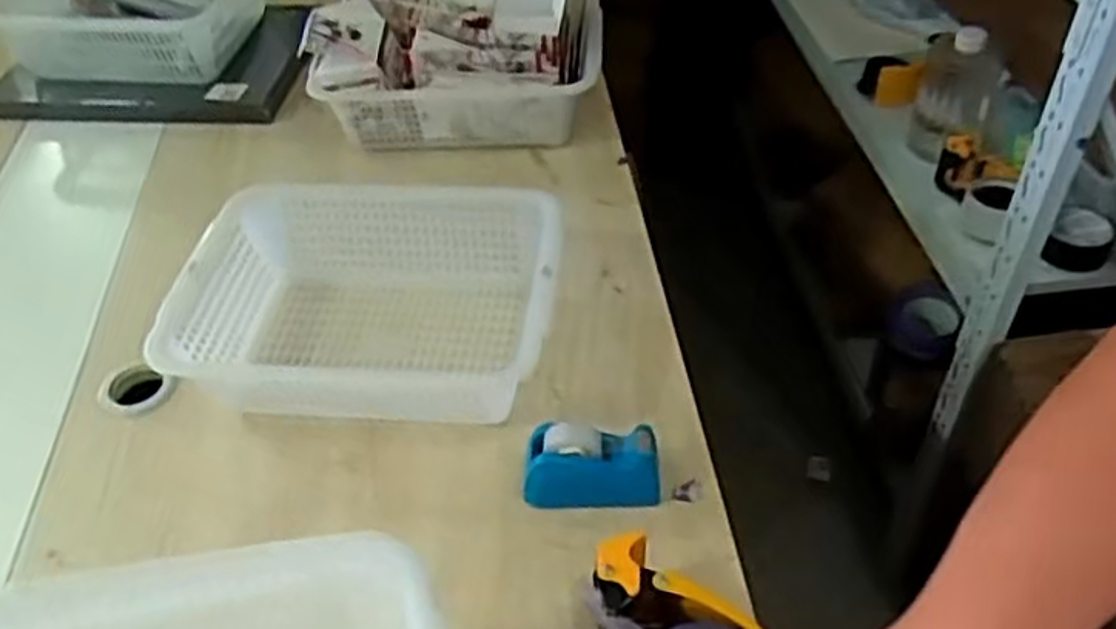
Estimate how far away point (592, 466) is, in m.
0.77
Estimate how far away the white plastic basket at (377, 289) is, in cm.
92.7
